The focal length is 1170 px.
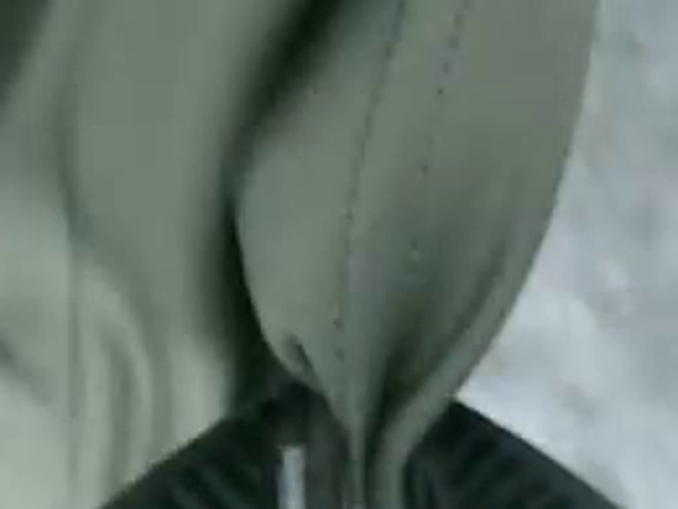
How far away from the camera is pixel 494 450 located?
0.119 metres

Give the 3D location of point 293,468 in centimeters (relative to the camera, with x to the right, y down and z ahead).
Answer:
(-0.4, 2.1, 11.8)

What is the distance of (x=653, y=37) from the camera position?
14.9 cm

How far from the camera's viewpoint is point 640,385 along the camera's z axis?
0.173m

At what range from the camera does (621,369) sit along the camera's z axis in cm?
17.2

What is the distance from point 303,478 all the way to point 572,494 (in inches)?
1.07

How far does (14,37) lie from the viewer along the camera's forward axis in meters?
0.149

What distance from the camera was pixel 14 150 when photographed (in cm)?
15.6

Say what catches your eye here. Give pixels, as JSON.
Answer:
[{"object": "green shirt", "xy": [113, 53]}]

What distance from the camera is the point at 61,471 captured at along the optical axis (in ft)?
0.572

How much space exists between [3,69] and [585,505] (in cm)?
9.1

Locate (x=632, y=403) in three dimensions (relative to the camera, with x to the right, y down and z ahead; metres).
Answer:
(0.044, 0.022, 0.175)

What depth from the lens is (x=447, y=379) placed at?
0.428ft
